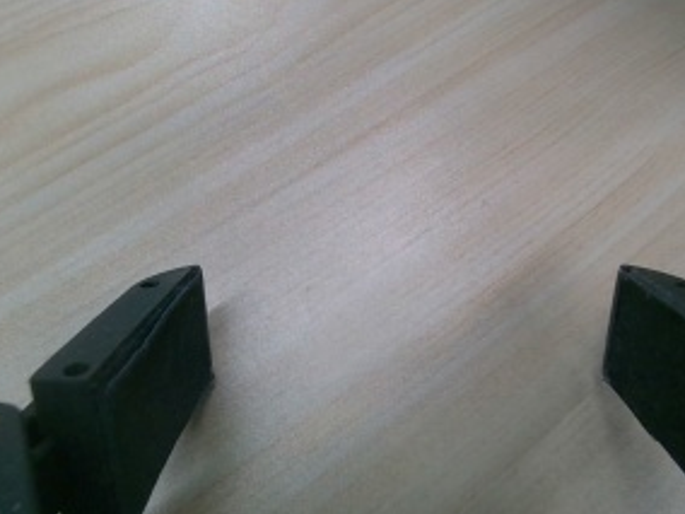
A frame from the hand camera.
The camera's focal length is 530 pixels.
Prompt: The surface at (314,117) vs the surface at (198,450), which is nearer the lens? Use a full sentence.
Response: From the camera's viewpoint, the closer of the surface at (314,117) and the surface at (198,450) is the surface at (198,450).

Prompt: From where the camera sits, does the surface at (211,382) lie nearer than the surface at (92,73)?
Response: yes

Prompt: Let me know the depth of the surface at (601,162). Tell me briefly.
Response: The surface at (601,162) sits 0.127 metres from the camera.

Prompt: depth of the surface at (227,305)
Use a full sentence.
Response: The surface at (227,305) lies at roughly 0.108 metres from the camera.

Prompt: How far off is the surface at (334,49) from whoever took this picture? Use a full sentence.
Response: The camera sees the surface at (334,49) at a depth of 0.135 metres.

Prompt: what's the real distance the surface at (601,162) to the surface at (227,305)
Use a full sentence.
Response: A string stretched from the surface at (601,162) to the surface at (227,305) would measure 0.095 metres.

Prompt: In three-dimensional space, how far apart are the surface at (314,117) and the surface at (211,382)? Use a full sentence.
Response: The 3D distance between the surface at (314,117) and the surface at (211,382) comes to 0.066 metres.

